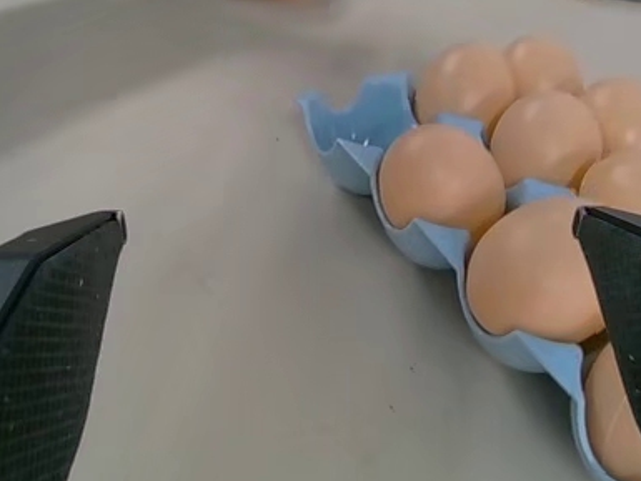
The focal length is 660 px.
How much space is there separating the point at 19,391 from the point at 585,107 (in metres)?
0.229

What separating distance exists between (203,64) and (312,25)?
88 millimetres

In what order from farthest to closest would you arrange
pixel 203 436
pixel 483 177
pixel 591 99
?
pixel 591 99
pixel 483 177
pixel 203 436

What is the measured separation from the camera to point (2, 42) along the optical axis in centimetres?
31.6

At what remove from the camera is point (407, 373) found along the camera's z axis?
0.208 meters

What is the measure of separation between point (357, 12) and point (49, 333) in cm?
37.7

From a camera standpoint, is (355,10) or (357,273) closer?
(357,273)

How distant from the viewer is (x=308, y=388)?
198 millimetres

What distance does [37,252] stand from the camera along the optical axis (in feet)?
0.254

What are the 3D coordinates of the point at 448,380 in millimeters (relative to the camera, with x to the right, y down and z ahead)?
(39, 43, 208)

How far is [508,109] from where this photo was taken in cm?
25.3

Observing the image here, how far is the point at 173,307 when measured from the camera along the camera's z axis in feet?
0.695

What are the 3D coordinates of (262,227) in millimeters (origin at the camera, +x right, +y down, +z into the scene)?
(-22, -5, 246)

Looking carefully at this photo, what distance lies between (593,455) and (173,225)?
0.151m

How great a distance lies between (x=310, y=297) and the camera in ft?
0.738

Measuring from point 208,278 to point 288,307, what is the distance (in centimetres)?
2.8

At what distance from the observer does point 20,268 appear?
7.4cm

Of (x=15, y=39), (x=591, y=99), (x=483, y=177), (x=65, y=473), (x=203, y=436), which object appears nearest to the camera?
(x=65, y=473)

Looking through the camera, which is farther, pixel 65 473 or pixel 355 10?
pixel 355 10

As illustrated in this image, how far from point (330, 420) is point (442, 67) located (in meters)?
0.153

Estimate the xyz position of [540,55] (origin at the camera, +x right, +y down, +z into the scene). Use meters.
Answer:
(0.098, -0.082, 0.286)

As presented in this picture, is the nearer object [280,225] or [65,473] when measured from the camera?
[65,473]

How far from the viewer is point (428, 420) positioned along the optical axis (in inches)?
7.74
